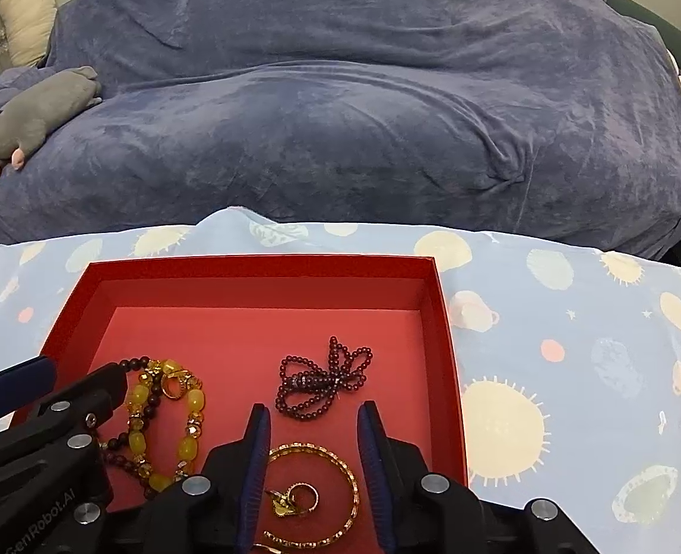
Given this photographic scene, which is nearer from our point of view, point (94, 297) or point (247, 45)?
point (94, 297)

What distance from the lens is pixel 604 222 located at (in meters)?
0.691

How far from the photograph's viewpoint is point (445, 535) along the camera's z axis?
57 mm

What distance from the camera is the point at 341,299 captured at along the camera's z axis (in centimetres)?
24.1

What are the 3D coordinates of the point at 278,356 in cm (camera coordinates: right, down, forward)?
(-3.8, 4.9, 22.2)

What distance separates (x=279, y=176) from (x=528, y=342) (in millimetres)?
573

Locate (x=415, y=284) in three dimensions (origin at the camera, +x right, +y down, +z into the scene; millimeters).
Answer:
(47, 4, 229)

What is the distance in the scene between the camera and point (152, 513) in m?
0.058

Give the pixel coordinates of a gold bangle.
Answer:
[347, 496]

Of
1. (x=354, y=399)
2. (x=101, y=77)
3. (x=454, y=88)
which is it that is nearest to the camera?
(x=354, y=399)

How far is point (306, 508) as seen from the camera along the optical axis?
157 millimetres

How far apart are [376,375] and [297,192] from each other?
1.838ft

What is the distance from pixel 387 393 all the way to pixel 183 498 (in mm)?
154

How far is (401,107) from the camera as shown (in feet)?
2.155

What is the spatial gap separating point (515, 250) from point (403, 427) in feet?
0.620

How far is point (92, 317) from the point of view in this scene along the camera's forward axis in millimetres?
222

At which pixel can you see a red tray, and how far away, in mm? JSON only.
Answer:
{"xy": [447, 342], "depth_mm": 172}

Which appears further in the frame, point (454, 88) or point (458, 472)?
point (454, 88)

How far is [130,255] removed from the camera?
300mm
